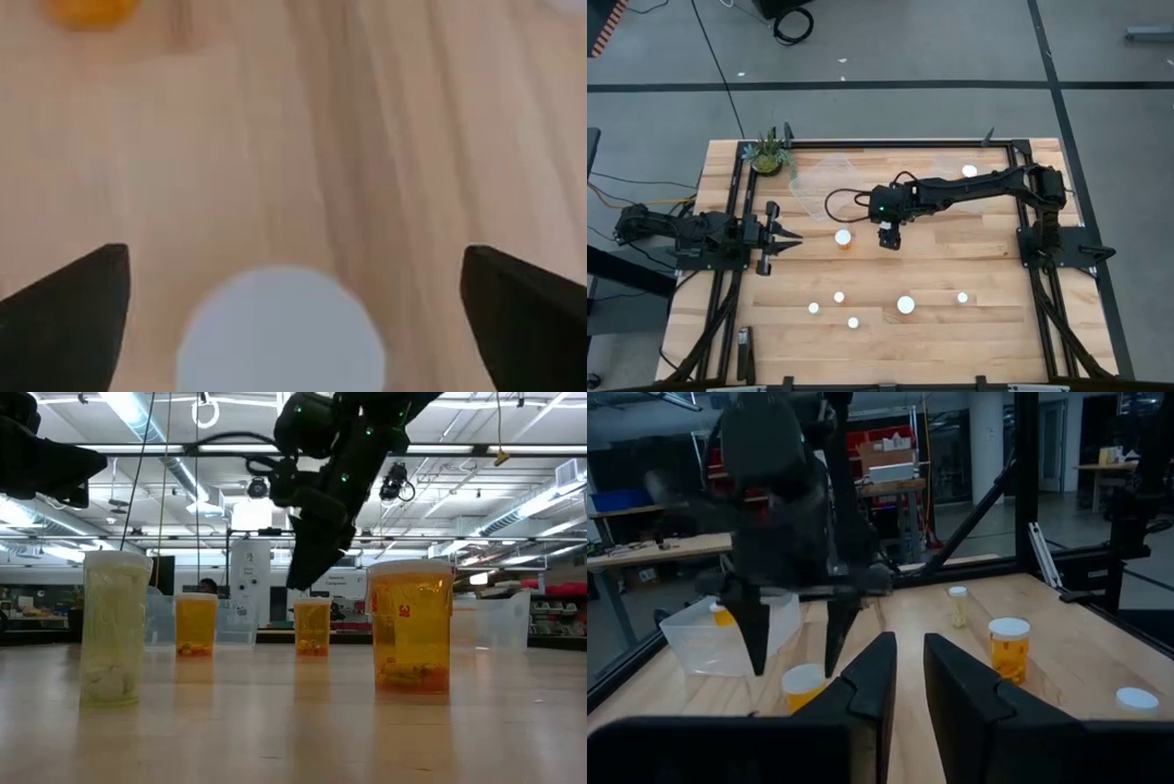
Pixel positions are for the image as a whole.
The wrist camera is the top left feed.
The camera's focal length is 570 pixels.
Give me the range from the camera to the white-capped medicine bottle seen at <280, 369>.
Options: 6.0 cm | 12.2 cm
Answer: 12.2 cm
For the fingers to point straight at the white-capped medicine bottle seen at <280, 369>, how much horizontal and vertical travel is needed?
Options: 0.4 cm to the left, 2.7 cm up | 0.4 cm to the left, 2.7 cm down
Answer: 0.4 cm to the left, 2.7 cm down
